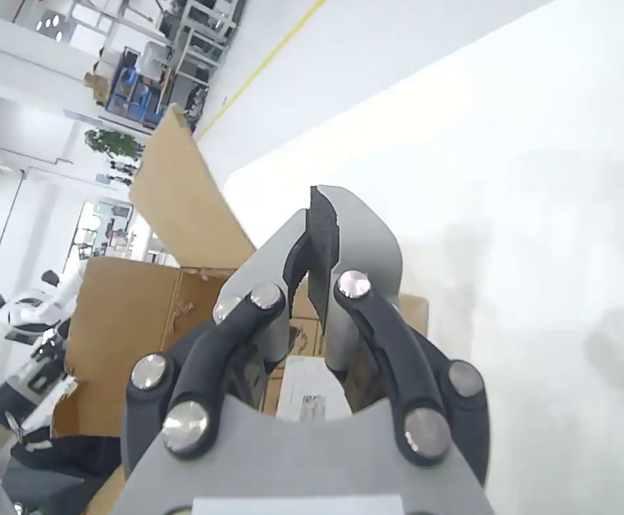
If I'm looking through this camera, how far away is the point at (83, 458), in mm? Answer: The camera is 1688 mm from the point at (83, 458).
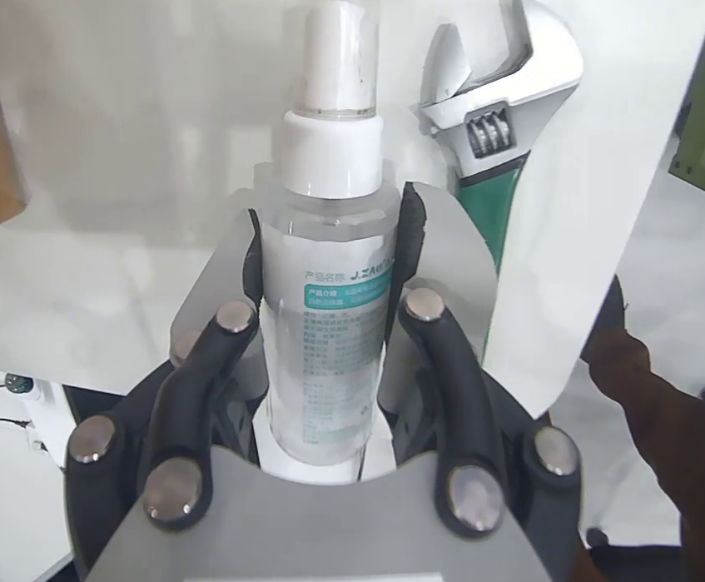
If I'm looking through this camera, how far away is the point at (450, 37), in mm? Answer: The camera is 103 mm from the point at (450, 37).
